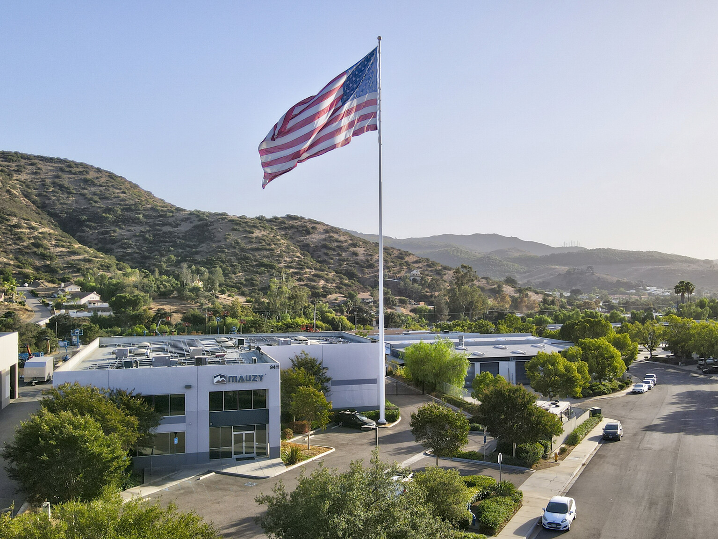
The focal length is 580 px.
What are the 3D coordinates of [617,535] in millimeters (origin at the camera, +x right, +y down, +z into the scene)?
(9919, 10182, 21795)

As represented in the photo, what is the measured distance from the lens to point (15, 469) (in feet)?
78.3

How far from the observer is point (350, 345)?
44.4m

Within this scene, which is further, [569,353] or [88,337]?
[88,337]

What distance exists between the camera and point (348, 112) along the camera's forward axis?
30.4 metres

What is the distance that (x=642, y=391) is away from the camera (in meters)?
57.9

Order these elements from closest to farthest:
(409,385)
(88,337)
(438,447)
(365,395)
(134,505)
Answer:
1. (134,505)
2. (438,447)
3. (365,395)
4. (409,385)
5. (88,337)

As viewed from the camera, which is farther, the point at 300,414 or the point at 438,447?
the point at 300,414

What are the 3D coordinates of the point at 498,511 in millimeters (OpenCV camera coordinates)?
(5649, 9755, 23168)

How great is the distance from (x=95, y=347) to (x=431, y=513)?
120 feet

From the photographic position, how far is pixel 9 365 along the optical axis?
45.0 meters

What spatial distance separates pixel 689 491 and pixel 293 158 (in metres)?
24.8

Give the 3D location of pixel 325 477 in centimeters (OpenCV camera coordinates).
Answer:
(-85, 526, 1471)

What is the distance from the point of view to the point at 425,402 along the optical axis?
48075mm

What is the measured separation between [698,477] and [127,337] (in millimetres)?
43372

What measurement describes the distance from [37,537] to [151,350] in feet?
104

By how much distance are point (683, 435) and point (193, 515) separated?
35.4 m

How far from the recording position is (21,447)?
2315 cm

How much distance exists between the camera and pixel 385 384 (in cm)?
5609

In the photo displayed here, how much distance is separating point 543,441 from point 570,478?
372 cm

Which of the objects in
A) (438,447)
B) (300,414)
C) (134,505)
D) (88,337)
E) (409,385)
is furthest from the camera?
(88,337)

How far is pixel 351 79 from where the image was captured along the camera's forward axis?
100.0 ft

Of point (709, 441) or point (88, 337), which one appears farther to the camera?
point (88, 337)
